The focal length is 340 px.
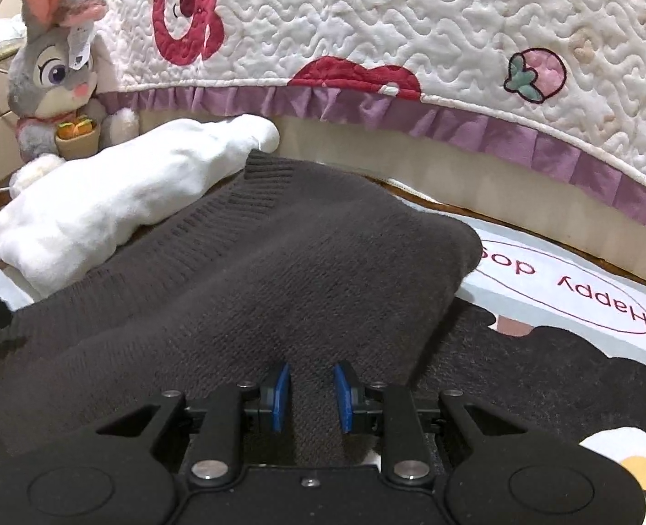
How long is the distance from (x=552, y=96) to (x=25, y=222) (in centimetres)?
61.1

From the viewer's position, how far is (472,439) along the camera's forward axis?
0.06m

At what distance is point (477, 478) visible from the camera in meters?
0.05

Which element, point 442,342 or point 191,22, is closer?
point 442,342

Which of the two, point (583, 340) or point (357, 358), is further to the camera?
point (583, 340)

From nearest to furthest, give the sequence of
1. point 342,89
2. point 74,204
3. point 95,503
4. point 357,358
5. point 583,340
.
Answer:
point 95,503
point 357,358
point 583,340
point 74,204
point 342,89

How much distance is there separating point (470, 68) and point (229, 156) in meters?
0.31

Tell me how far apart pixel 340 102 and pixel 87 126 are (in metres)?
0.44

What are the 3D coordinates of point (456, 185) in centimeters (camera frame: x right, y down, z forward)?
(17.3, -10.2, 41.4)

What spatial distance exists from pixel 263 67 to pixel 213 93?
0.293ft

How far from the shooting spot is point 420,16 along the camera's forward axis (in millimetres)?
306

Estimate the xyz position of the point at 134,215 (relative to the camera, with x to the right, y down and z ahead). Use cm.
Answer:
(-19.6, -5.3, 31.8)

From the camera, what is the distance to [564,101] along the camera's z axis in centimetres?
28.4

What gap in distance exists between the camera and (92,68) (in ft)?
1.50

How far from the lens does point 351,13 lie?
0.33m

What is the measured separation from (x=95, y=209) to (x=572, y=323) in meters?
0.49

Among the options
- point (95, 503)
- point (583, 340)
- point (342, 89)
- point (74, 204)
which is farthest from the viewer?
point (342, 89)

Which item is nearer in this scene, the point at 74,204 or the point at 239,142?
the point at 74,204

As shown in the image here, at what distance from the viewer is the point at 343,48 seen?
0.35 m

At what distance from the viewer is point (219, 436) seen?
64mm

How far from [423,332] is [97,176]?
37.2 cm

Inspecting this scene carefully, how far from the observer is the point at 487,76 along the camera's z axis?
31.3 cm

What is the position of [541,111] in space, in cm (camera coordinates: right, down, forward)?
(25.0, -17.9, 30.6)
